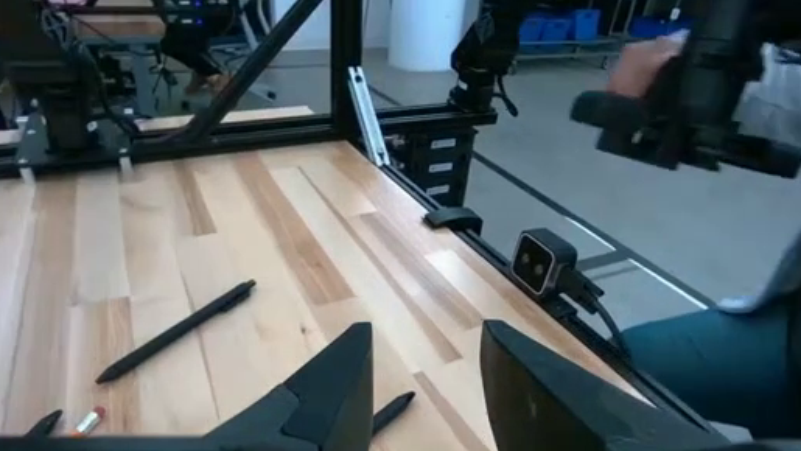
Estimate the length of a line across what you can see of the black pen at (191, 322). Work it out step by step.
Real span ≈ 14.1 cm
Edge pixels: (97, 381), (254, 284)
Span in pixels = √((254 - 97)² + (381 - 284)²) = 185 px
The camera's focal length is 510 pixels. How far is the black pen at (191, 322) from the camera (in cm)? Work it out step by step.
Distance from the camera = focal length · real span / span in pixels = 510 · 14.1 / 185 = 38.9 cm
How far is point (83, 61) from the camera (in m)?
0.560
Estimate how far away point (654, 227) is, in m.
2.575
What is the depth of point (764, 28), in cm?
30.8
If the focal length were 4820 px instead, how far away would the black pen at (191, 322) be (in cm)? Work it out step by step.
Distance from the camera = focal length · real span / span in pixels = 4820 · 14.1 / 185 = 367.4 cm
